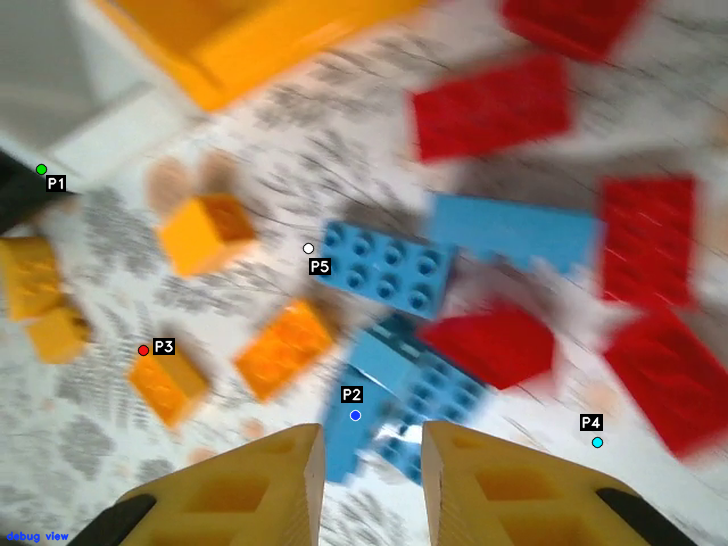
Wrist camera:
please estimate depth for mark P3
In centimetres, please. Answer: 28.1cm
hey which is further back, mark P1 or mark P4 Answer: mark P1
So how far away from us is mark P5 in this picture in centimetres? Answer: 24.4cm
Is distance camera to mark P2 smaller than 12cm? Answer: no
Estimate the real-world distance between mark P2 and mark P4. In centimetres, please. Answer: 11.0cm
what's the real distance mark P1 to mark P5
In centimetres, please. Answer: 16.6cm
